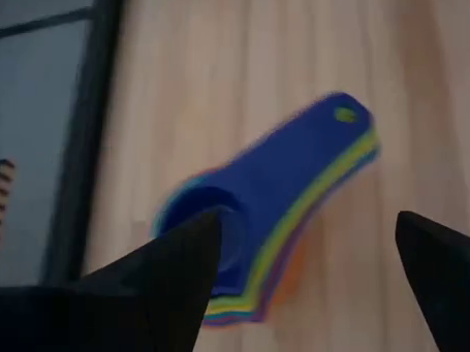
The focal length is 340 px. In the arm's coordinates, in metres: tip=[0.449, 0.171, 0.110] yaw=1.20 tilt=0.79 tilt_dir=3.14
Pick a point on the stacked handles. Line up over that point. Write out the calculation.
Stacked handles: at (331, 136)
Where the gripper would land: (363, 261)
Error right in the picture ≈ -0.002 m
Error up in the picture ≈ 0.052 m
Picture right, in the arm's axes = (cos(yaw), sin(yaw)) = (cos(1.20), sin(1.20)) = (0.362, 0.932)
Picture up, in the arm's axes = (-sin(yaw), cos(yaw)) = (-0.932, 0.362)
Move = error right × picture right + error up × picture up = -0.002 × (0.362, 0.932) + 0.052 × (-0.932, 0.362) = (-0.049, 0.017) m
New position = tip + move = (0.449, 0.171) + (-0.049, 0.017) = (0.400, 0.188) m
Distance to move = √((-0.049)² + 0.017²) = 0.052 m
Lined up before the move (within 0.02 m)? 0.052 ≥ 0.02, so no
